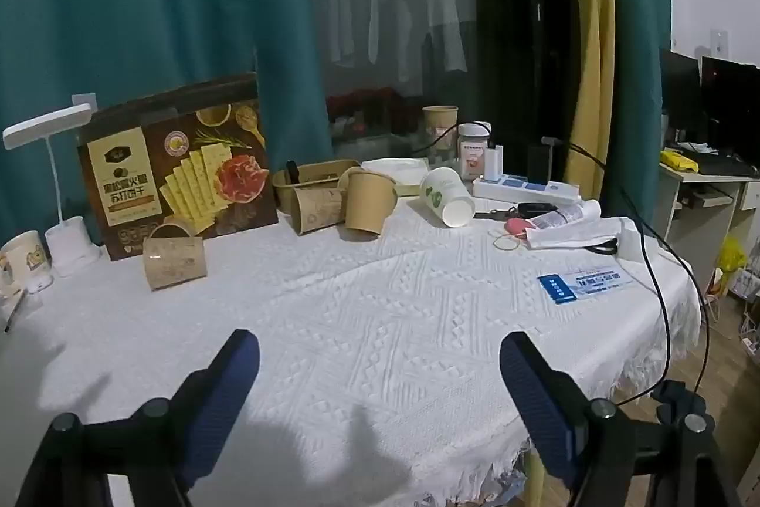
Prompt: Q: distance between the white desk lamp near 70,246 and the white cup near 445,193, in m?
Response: 0.684

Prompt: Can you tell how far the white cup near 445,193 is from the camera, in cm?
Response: 52.1

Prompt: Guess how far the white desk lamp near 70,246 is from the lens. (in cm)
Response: 49.5

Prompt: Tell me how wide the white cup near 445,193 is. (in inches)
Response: 2.4

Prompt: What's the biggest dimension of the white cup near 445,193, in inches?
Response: 3.9

